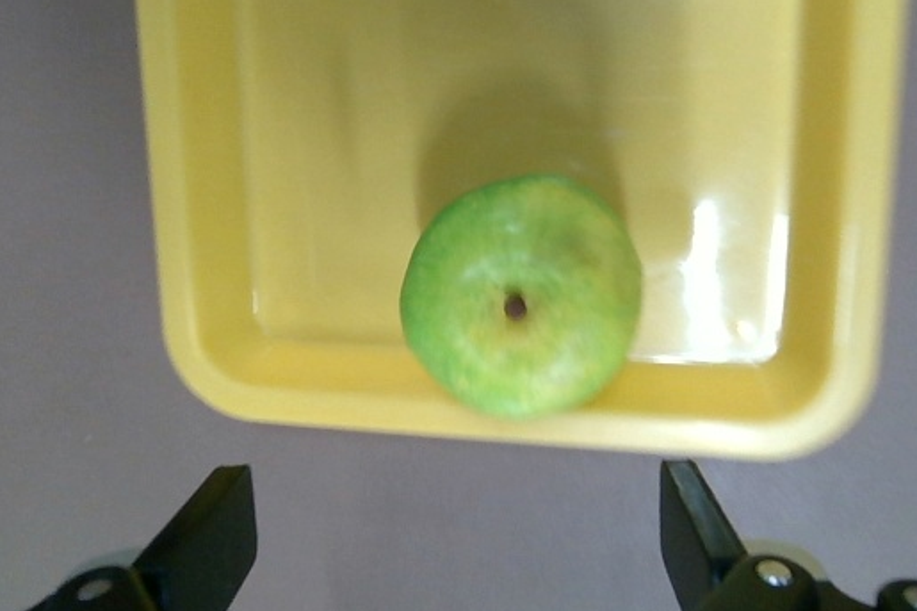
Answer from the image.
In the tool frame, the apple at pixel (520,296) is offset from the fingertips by 1.6 centimetres to the right, 3.5 centimetres up and 3.7 centimetres forward.
